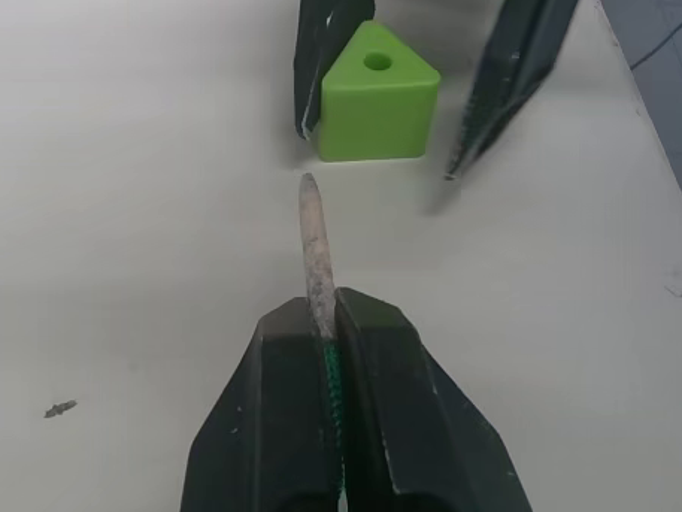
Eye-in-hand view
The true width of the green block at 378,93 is 3.2 centimeters.
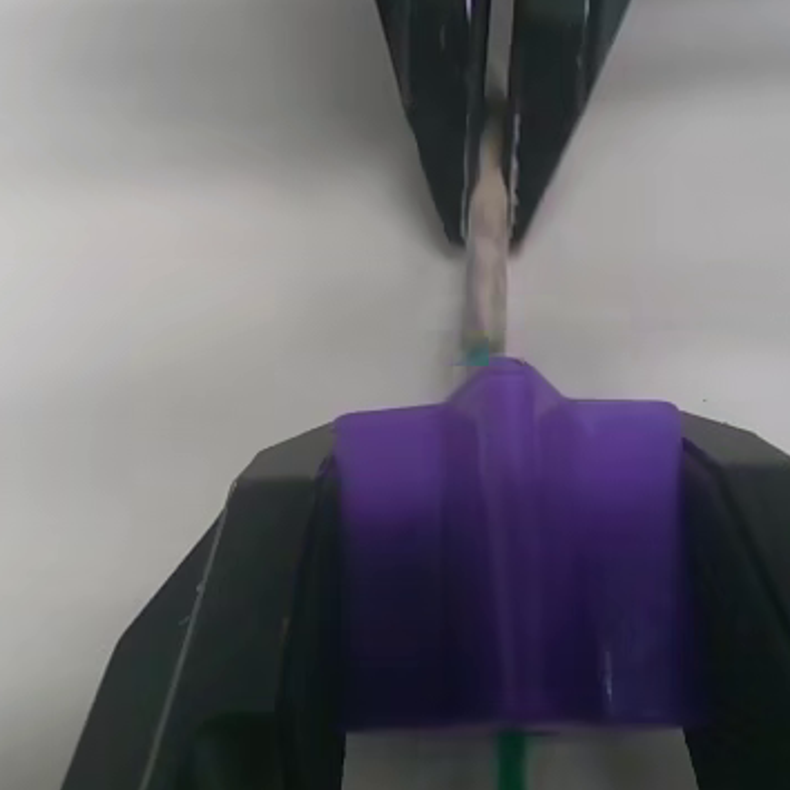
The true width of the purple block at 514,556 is 2.8 centimeters.
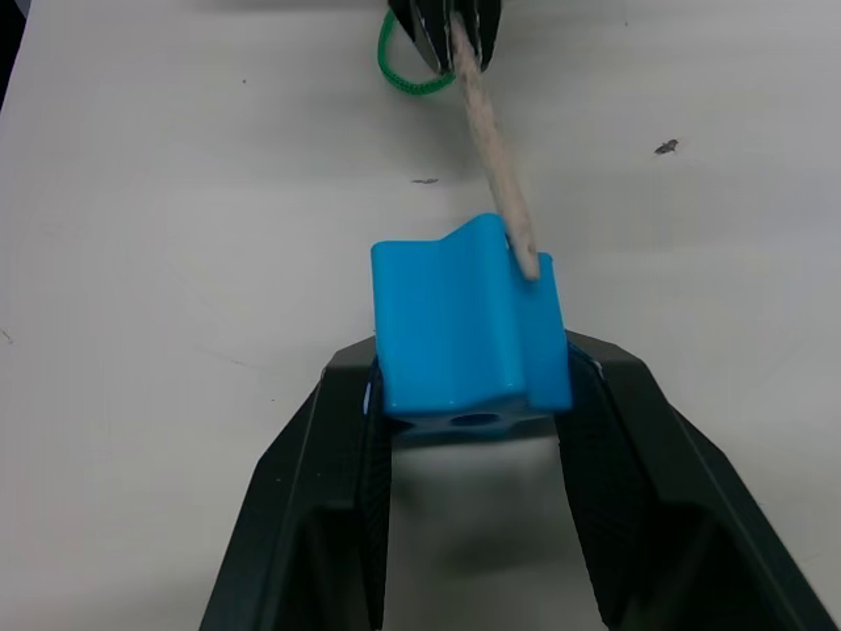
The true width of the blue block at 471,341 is 3.0 centimeters.
